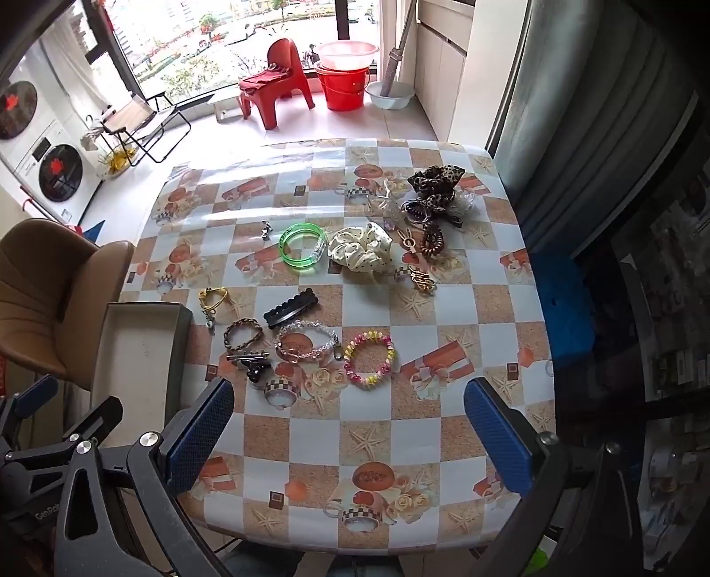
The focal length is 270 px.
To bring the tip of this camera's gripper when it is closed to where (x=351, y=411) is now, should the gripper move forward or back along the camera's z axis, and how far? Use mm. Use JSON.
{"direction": "forward", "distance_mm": 209}

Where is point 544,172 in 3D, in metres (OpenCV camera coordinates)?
(0.400, -0.264, 0.399)

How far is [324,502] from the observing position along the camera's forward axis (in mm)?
290

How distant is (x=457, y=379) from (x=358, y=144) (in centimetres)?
49.4

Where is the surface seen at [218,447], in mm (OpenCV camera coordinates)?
(-188, 209, 323)

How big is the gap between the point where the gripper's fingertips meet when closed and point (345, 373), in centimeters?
23.6

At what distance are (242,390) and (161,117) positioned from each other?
2.237 metres

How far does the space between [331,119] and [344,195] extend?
55.66 inches

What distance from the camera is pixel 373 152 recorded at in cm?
50.4

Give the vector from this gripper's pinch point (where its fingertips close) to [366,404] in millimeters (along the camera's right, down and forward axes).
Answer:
(24, 96, 212)

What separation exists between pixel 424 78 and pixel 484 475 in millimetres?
1858

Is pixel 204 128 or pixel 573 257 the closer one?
pixel 573 257

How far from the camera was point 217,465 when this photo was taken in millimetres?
312

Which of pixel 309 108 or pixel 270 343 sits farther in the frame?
pixel 309 108

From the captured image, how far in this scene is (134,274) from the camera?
1.453 feet

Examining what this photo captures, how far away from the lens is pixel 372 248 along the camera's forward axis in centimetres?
38.2

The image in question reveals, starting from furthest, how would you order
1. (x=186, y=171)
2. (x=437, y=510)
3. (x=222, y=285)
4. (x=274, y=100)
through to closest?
(x=274, y=100) → (x=186, y=171) → (x=222, y=285) → (x=437, y=510)

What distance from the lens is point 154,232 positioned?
479mm

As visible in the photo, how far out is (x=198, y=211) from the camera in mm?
485

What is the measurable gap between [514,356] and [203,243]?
1.857 feet

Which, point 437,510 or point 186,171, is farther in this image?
point 186,171

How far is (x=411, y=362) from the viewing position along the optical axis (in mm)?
358

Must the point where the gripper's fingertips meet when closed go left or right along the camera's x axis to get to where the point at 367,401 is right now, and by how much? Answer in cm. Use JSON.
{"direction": "right", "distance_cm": 2.5}

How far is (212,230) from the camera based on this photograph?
1.521ft

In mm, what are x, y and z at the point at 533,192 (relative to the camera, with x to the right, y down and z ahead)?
(403, -239, 457)

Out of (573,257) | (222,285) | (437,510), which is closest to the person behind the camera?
(437,510)

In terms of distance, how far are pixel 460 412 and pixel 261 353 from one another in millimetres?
289
